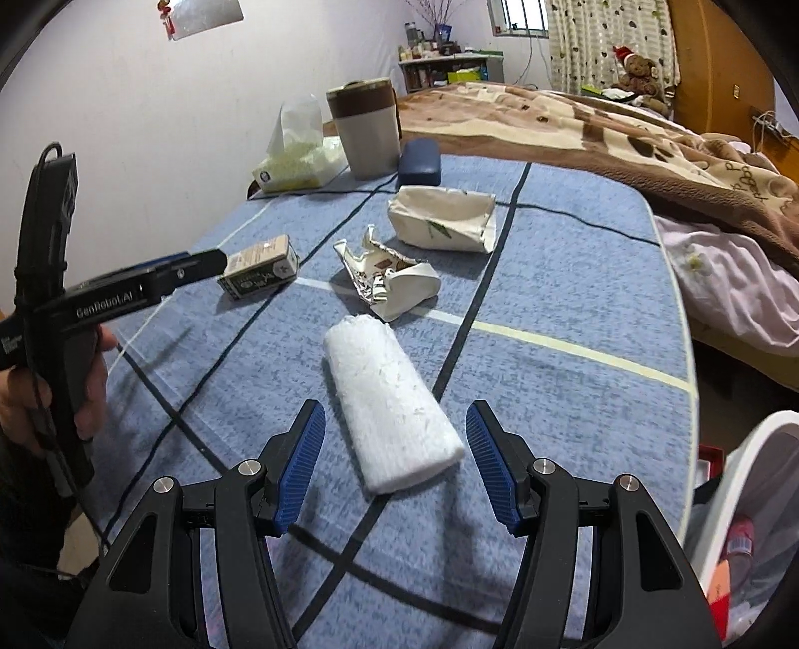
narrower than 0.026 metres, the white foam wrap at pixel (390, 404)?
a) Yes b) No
b
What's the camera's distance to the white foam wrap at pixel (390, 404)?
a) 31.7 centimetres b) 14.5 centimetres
b
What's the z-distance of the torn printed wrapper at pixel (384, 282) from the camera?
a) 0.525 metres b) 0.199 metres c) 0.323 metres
b
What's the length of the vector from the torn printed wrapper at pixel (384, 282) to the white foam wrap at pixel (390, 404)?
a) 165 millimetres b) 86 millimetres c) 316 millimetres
b
